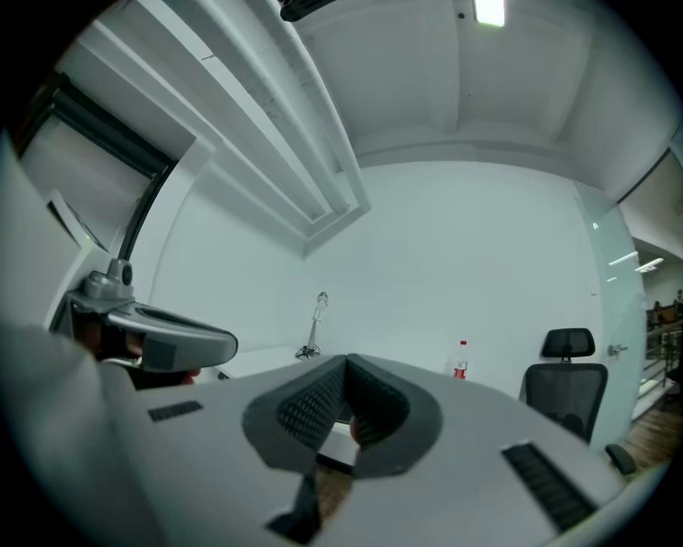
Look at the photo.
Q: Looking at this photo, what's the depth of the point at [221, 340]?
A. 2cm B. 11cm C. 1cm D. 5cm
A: B.
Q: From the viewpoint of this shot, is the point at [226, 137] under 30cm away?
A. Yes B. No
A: B.
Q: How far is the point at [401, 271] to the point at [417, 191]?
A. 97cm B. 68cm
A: B.
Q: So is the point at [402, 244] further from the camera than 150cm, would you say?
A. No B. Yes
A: A.
